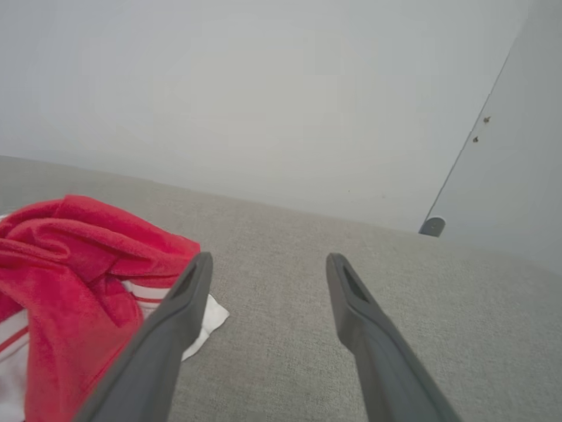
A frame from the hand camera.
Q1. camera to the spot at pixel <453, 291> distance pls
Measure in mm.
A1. roughly 328 millimeters

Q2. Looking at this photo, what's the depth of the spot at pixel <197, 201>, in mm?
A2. roughly 409 millimeters

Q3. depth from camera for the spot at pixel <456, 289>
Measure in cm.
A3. roughly 33.2 centimeters

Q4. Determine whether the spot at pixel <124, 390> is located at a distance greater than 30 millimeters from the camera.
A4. yes

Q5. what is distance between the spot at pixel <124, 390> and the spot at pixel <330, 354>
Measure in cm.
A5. roughly 21.3 centimeters

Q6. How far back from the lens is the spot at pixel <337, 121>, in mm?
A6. roughly 522 millimeters

